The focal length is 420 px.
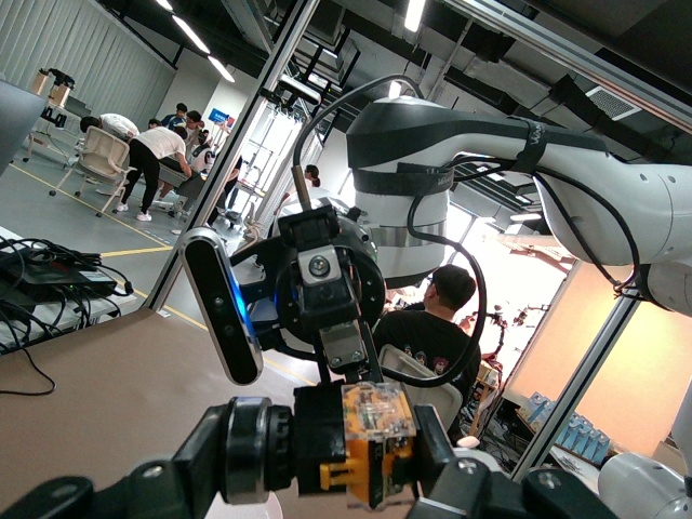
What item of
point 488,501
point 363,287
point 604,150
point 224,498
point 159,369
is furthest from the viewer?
point 159,369

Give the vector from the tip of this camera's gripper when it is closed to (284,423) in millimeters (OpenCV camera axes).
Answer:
(-12, -8, -22)

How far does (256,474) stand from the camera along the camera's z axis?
134 mm

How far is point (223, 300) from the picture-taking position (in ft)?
0.765

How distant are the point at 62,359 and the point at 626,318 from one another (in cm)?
144.8

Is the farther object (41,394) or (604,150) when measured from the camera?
(41,394)

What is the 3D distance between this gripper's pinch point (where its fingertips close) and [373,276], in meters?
0.104

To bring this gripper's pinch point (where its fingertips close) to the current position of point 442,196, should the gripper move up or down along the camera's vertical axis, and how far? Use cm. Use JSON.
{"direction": "up", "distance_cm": 12.2}

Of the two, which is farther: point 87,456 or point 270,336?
point 87,456

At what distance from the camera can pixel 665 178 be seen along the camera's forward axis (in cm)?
41.4

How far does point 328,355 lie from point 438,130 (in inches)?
8.94

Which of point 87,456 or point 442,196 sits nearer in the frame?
point 442,196

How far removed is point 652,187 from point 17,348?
3.266ft

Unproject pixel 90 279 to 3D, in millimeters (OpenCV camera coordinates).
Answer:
(-666, 39, 1069)

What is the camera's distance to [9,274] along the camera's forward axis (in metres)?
0.850

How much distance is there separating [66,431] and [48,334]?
289 mm

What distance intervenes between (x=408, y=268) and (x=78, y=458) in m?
0.582

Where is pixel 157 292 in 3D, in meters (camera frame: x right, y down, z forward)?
(-0.538, 0.079, 1.170)

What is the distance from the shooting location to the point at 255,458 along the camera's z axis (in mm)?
135

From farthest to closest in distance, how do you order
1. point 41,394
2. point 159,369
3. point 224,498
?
1. point 159,369
2. point 41,394
3. point 224,498

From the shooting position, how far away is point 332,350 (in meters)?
0.202

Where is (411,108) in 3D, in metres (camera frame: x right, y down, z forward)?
(0.052, -0.130, 0.350)

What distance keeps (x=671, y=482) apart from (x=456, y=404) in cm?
131.3

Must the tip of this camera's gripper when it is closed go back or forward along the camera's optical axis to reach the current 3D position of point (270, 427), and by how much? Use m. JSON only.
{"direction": "back", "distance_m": 0.022}

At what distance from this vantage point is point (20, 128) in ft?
2.962

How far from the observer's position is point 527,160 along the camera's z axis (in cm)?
37.6

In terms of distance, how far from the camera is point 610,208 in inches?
15.55
